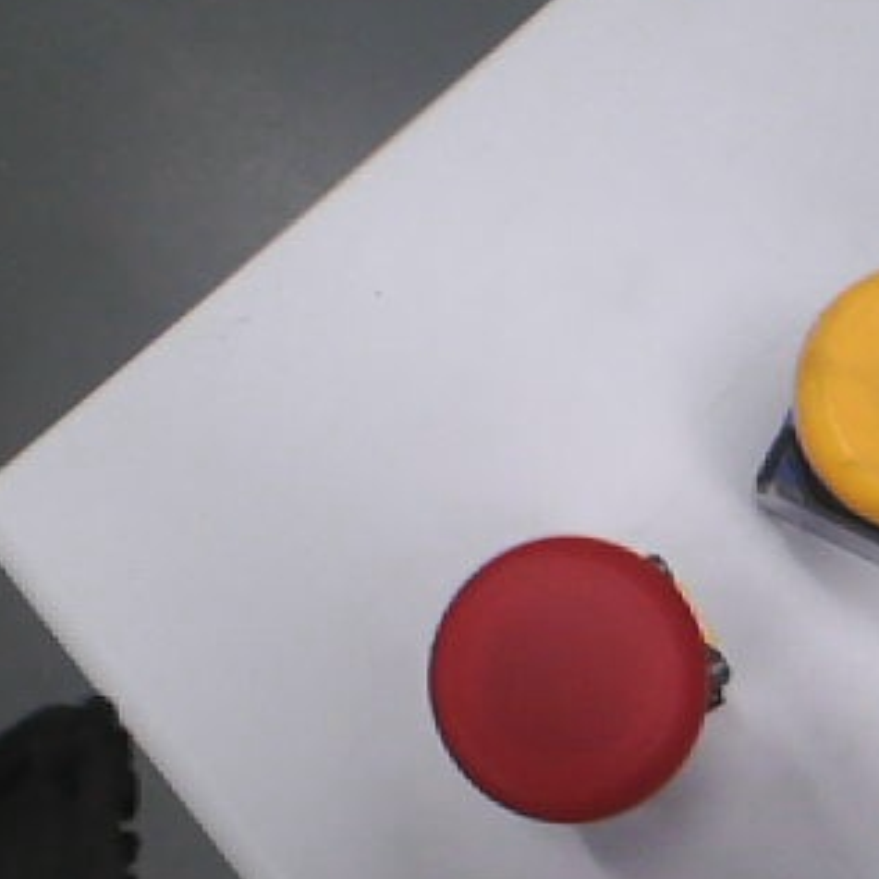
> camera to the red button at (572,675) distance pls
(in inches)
Relative to the camera, the red button at (572,675) sits at a depth of 7.2 inches.
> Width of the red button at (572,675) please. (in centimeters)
Measured across, the red button at (572,675) comes to 3.7 centimeters.
